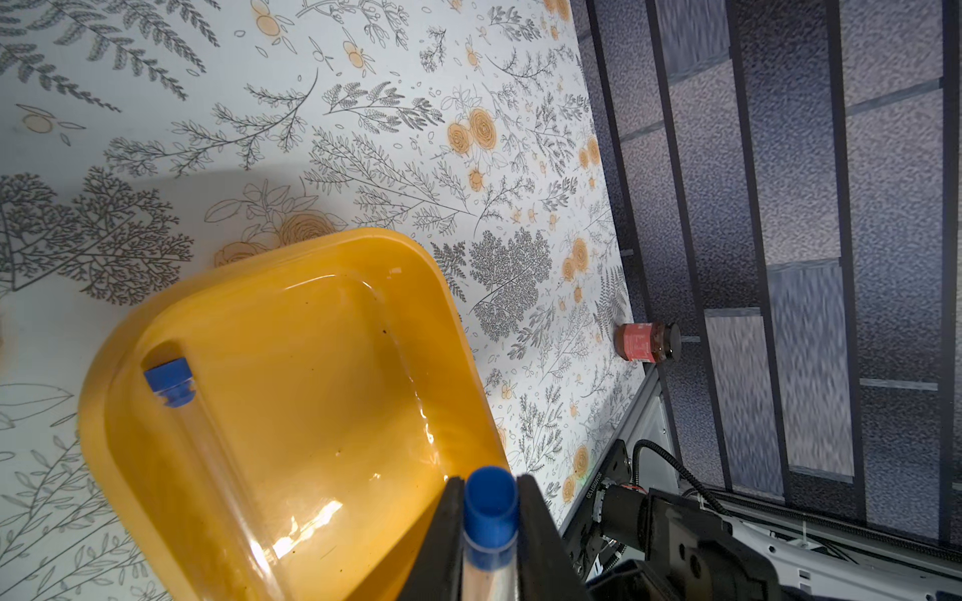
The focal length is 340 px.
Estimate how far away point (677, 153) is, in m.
0.537
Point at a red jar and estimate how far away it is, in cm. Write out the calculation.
Pixel: (646, 341)
Opposite edges: (648, 323), (648, 362)
Span in the image = 362 - 323 = 39 px
Physical span: about 5.6 cm
Distance = focal length * physical span / span in the image = 340 * 5.6 / 39 = 48.8 cm
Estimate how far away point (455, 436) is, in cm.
26.7
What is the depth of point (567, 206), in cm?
46.7
